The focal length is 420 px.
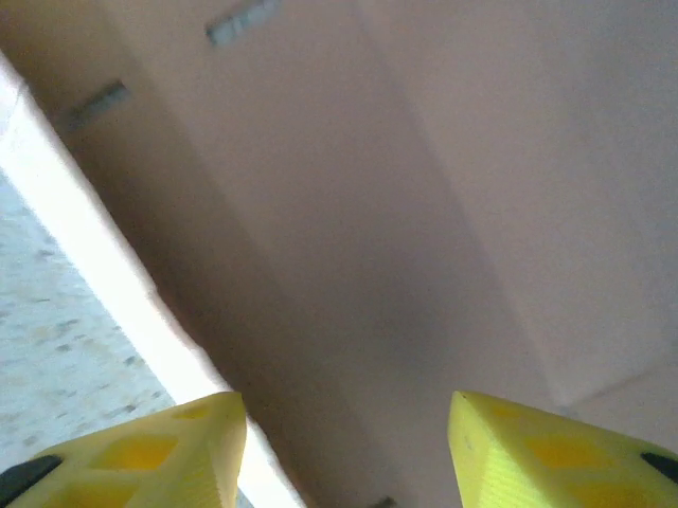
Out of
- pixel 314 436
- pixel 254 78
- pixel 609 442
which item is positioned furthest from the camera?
pixel 314 436

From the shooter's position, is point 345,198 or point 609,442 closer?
point 609,442

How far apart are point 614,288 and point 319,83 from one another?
0.360ft

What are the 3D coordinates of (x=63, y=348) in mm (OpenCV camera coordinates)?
(-81, 27, 120)

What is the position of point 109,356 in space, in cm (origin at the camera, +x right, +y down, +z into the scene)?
(-6.8, 2.9, 12.2)

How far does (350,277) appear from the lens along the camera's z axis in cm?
12.2

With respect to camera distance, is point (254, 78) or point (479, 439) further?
point (254, 78)

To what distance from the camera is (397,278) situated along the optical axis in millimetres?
124

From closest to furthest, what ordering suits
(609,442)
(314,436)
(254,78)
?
(609,442), (254,78), (314,436)

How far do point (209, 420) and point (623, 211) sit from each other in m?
0.128

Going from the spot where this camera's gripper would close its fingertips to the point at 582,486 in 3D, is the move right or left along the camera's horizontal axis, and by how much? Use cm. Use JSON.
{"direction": "right", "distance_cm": 3.2}

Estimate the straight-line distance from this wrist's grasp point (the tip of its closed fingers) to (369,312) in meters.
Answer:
0.038

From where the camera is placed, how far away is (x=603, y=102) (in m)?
0.118

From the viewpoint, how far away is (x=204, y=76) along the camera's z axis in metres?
0.108

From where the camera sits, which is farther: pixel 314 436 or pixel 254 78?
pixel 314 436

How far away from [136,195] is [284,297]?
1.95 inches

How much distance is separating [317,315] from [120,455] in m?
0.064

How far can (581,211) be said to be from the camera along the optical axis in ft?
0.406

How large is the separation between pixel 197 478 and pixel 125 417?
0.245ft

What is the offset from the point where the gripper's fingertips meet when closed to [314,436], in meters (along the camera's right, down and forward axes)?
(-0.010, 0.022, 0.039)

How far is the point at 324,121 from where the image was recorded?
0.371 ft

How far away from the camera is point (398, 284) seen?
0.407 ft

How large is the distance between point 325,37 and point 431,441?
4.97 inches

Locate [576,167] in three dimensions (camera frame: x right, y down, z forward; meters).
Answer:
(0.069, -0.027, 0.121)

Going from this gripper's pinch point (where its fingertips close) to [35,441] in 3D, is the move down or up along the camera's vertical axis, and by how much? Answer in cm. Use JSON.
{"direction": "down", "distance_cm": 2.2}

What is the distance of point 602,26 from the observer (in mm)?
113

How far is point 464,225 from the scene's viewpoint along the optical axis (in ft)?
0.400
